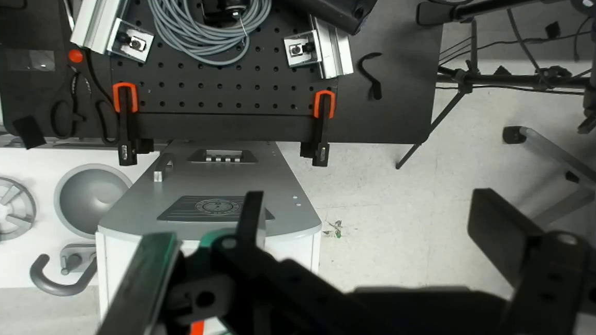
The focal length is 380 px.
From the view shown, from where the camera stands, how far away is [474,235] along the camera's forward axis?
0.518 feet

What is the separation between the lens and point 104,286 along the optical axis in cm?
43.3

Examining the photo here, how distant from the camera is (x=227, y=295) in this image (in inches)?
4.53

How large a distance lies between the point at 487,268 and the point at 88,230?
136.7cm

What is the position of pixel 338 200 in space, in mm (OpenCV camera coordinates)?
(140, 115, 1329)

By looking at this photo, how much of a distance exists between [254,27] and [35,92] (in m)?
0.297

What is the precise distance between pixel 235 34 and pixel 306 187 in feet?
2.803

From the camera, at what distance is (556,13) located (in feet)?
4.176

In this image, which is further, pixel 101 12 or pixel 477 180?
pixel 477 180

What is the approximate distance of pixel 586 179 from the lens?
1320 millimetres

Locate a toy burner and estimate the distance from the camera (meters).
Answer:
(0, 212), 0.749 meters

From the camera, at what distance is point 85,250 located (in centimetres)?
78.9

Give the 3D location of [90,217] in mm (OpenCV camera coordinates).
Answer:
(-437, 105, 804)

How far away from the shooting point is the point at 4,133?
0.791 m

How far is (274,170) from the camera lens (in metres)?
0.649

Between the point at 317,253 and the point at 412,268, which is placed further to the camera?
the point at 412,268

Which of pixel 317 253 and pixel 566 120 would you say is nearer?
pixel 317 253

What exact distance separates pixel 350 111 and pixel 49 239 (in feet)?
2.200
